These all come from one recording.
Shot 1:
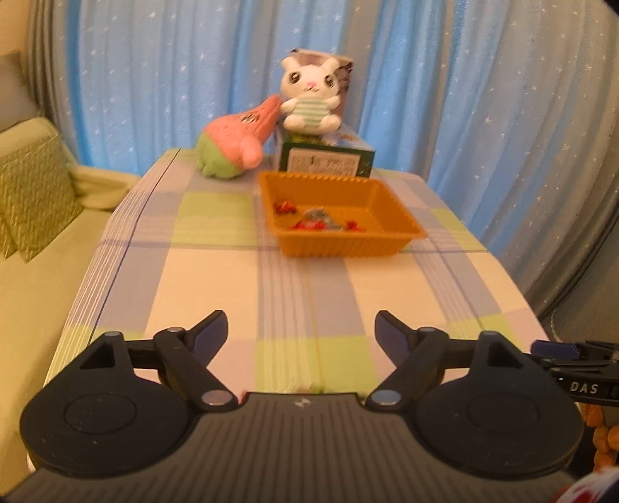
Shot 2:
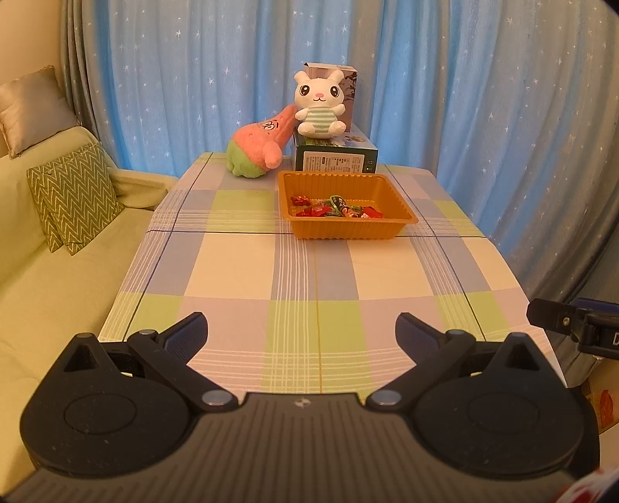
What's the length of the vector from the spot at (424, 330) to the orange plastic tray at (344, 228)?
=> 46.1 centimeters
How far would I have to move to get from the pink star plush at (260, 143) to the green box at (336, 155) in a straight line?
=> 20.2 centimeters
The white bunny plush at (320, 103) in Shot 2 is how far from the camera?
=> 64.4 centimeters
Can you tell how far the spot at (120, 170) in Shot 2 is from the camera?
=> 119.3 centimeters
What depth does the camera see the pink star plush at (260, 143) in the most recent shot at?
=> 72.4 centimeters
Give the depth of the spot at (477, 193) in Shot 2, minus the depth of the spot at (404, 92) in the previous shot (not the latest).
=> 15.1 centimeters
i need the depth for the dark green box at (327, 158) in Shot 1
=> 59.1 centimeters
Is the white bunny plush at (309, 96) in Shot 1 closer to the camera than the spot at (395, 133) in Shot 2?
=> yes
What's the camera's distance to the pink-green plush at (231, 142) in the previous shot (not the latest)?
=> 59.7 centimeters
